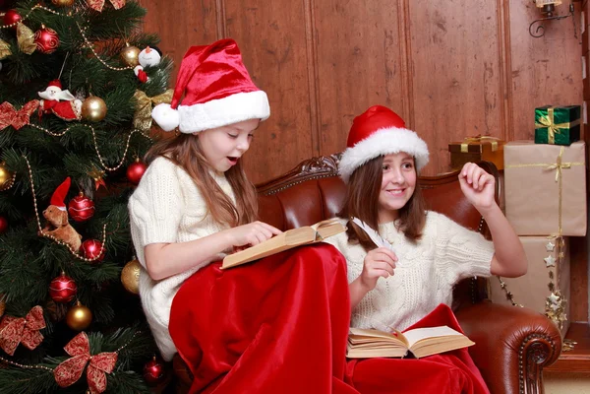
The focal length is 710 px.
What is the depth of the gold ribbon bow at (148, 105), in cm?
214.8
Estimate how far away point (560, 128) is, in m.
2.518
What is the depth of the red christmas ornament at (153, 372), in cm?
216.6
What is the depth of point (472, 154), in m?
2.666
